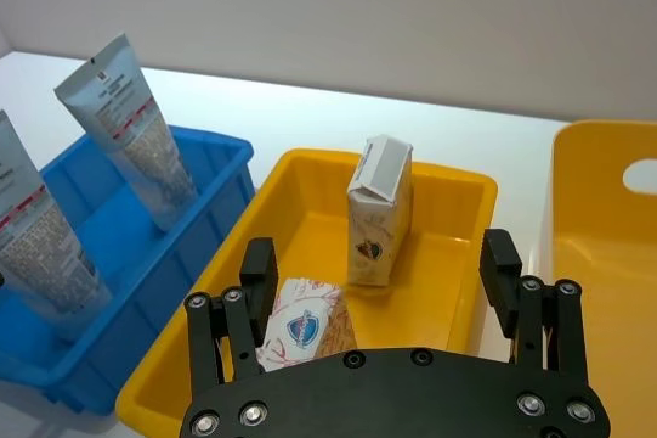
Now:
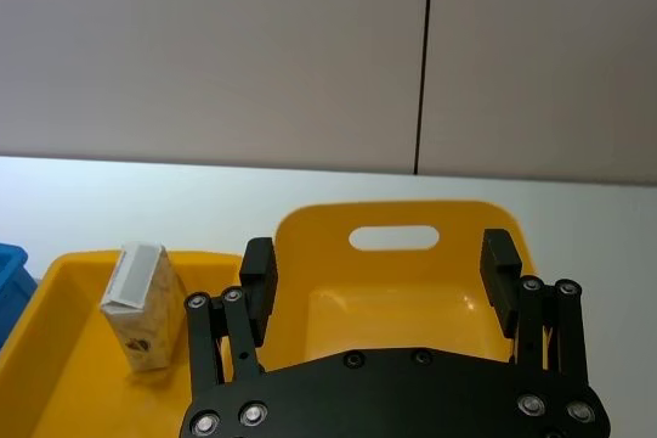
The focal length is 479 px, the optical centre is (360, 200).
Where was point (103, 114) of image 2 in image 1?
[325, 33]
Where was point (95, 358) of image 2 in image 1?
[307, 266]
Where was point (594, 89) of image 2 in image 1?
out of view
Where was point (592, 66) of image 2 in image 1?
out of view
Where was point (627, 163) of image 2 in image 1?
out of view
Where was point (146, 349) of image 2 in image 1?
[374, 257]
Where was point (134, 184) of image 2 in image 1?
[342, 109]
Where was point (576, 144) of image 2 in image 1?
out of view
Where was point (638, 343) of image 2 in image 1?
out of view
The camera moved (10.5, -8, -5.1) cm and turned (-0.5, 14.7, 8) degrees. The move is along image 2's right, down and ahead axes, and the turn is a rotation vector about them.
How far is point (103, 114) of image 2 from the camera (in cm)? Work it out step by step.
In image 1: (325, 33)
Lens distortion: small
With the camera's turn undone = (325, 33) rotated by (0.5, -14.7, -8) degrees = (171, 34)
Parallax in y = 34 - 114 = -80 px
Pixels from centre = 34 - 200 = -166 px
Depth = (focal length · move down - pixels from centre · move ahead) / parallax = (479 · (-8) - (-166) · (-5.1)) / (-80) = (-3832 - 846.6) / (-80) = -4678.6 / (-80) = 58.5 cm
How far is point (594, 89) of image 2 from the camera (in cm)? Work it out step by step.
In image 1: out of view, so can't triangulate
Estimated depth ≈ 47.5 cm
